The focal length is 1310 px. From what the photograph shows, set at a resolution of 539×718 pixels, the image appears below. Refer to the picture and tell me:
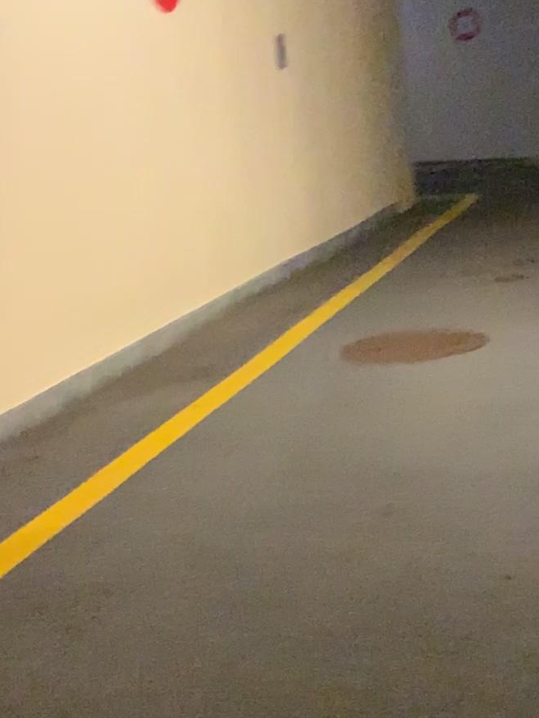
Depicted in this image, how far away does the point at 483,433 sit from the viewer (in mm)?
4761

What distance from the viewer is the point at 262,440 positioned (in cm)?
498

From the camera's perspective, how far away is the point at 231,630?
3.40 meters

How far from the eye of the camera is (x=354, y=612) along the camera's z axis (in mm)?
3421

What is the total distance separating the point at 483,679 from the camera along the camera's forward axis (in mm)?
2958

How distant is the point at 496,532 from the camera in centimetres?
383

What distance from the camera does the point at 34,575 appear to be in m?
3.93

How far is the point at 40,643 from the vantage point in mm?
3456
